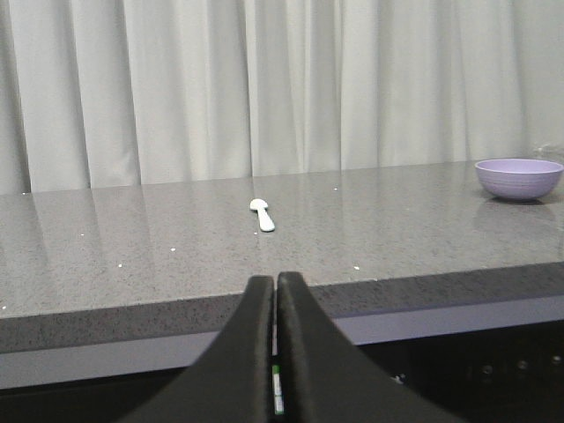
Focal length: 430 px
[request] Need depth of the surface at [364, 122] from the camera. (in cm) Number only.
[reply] 109.6
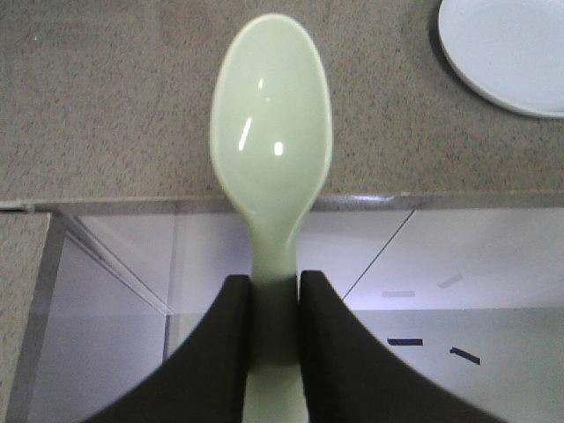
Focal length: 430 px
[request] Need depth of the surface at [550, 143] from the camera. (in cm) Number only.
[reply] 48.4
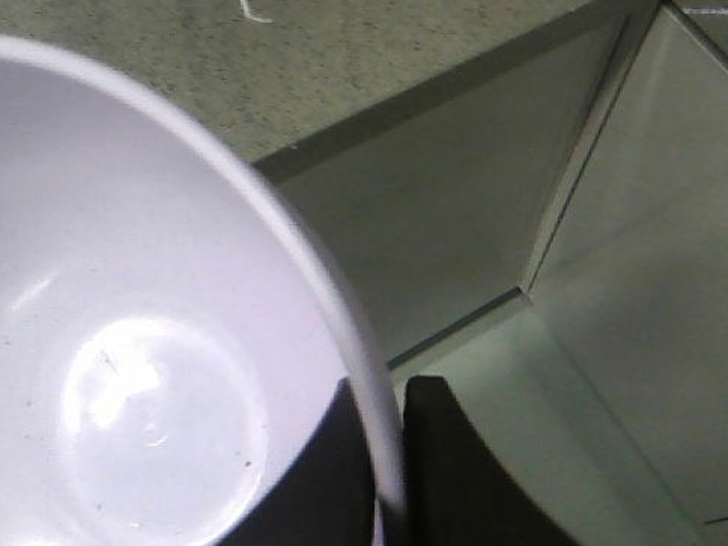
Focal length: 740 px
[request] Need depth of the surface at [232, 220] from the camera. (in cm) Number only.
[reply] 14.4
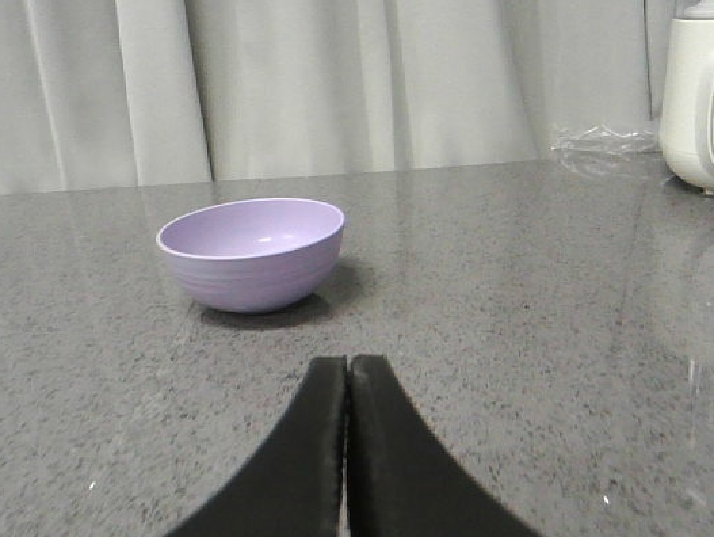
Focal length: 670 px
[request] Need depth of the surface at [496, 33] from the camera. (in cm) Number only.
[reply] 79.6
